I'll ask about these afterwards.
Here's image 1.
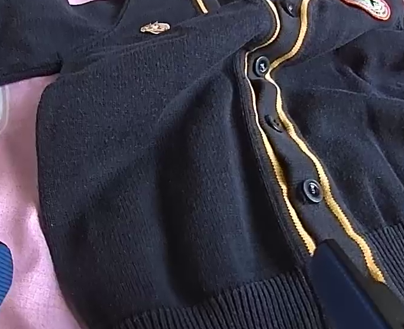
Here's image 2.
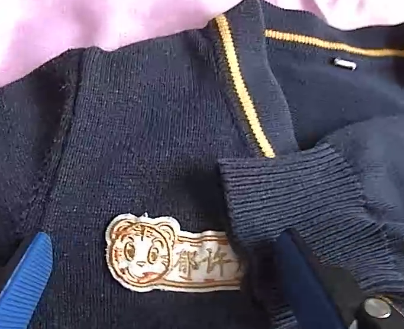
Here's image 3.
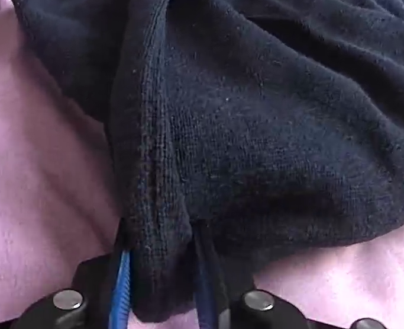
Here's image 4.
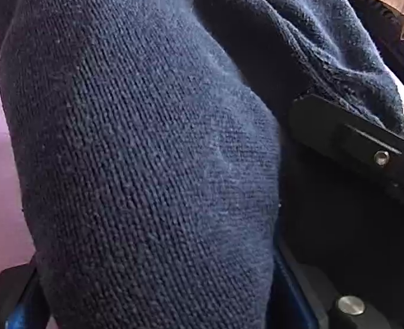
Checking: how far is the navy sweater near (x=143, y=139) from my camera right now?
0.080 metres.
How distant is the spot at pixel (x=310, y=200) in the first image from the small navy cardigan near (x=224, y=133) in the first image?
0.064 metres.
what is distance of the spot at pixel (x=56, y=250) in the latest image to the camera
0.074 metres.
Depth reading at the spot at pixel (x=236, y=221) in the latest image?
0.085 metres.
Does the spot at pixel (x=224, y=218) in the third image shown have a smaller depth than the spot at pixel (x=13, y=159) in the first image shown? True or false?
True.
